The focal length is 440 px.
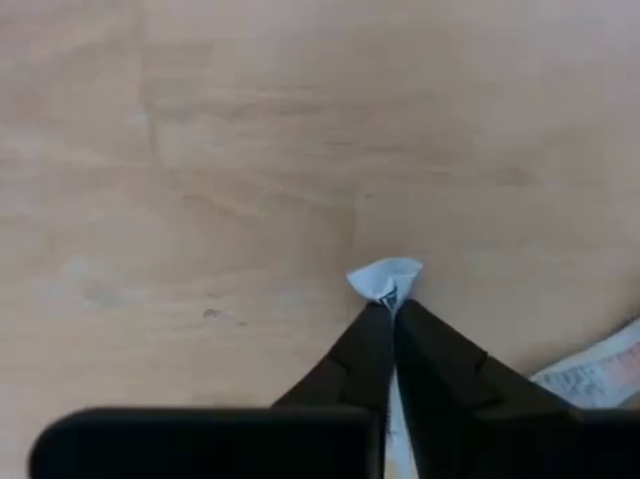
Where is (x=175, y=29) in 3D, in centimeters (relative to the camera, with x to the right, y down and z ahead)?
(-2.9, -4.2, 9.0)

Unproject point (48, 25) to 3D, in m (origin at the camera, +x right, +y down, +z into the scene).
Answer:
(-0.055, -0.044, 0.092)

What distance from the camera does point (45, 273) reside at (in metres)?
0.111

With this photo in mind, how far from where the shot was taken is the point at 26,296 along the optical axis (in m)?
0.114

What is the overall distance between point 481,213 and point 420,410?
4.4 centimetres

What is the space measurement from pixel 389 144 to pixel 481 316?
0.154 feet

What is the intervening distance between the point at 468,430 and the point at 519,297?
2.14 inches

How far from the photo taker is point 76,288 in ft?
0.367

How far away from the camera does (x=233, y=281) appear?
0.107 m

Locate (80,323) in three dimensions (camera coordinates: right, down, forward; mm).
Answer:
(-61, 22, 115)

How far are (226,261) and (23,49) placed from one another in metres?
0.060

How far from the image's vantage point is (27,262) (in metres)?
0.111

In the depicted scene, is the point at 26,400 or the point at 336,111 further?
the point at 26,400

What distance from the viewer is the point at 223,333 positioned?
0.367 ft

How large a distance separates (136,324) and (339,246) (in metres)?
0.056

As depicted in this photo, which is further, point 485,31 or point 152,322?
point 152,322

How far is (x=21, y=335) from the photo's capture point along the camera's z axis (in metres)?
0.118

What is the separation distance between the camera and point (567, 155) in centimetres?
9.0

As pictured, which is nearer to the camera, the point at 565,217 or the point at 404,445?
the point at 565,217

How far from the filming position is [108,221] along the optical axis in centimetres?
10.5

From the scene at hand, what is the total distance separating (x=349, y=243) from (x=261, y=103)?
0.036 meters
